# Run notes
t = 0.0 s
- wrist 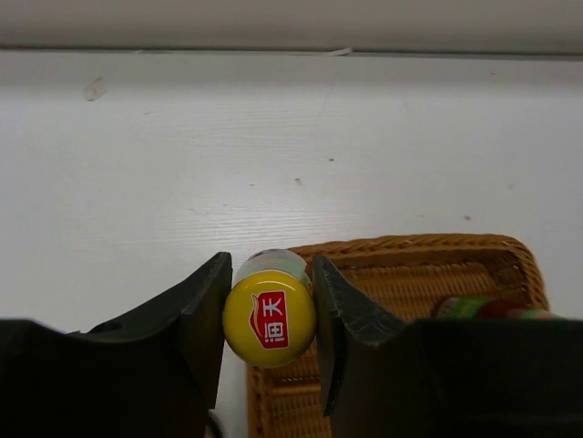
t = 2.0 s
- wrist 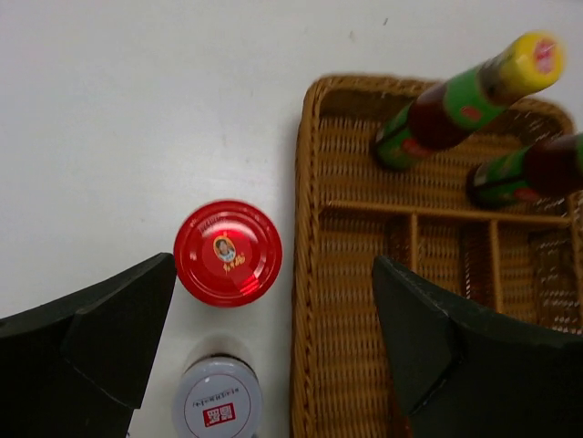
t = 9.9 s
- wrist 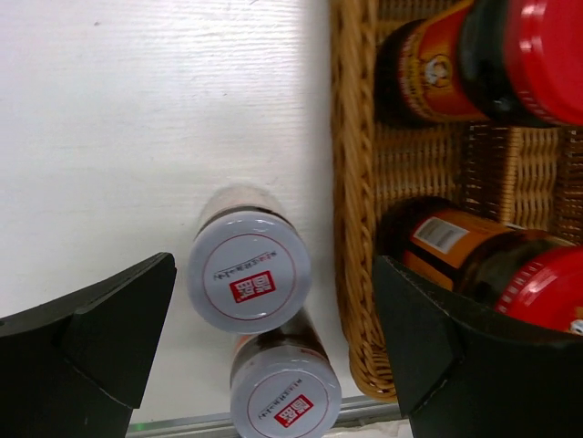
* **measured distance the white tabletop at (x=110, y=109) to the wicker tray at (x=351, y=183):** 16.1 centimetres.
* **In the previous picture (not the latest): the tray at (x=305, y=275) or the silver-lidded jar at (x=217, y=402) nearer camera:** The silver-lidded jar.
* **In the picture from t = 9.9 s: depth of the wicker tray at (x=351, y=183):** 20.4 centimetres.
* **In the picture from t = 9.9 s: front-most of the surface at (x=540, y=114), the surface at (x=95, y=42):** The surface at (x=540, y=114).
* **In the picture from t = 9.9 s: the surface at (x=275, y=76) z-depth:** 23.9 centimetres.
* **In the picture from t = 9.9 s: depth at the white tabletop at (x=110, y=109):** 23.0 centimetres.
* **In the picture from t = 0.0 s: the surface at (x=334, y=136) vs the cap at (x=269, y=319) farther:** The surface at (x=334, y=136).
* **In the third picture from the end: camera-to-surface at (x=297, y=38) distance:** 43.9 centimetres.
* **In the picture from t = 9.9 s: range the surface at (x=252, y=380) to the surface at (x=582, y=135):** 28.9 centimetres.
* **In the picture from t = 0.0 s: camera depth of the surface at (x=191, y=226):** 39.6 centimetres.
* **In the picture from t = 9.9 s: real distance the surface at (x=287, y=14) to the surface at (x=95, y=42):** 12.3 centimetres.
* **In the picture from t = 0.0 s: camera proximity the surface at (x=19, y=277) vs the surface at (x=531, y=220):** The surface at (x=19, y=277).
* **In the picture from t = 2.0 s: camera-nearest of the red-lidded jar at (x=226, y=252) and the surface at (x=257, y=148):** The red-lidded jar at (x=226, y=252).
